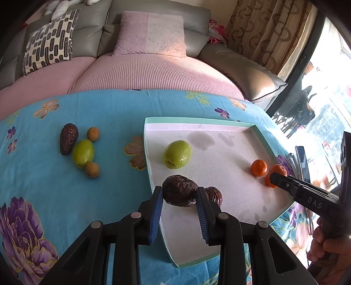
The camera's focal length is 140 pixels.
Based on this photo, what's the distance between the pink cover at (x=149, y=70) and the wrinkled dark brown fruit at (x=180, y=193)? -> around 45.9cm
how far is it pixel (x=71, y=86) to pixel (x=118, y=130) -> around 36.7cm
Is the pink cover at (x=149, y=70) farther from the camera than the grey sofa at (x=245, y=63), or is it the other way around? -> the grey sofa
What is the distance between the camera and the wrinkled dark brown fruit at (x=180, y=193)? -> around 11.5cm
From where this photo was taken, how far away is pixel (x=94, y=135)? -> around 19.8cm
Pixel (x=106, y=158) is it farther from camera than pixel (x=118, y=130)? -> no
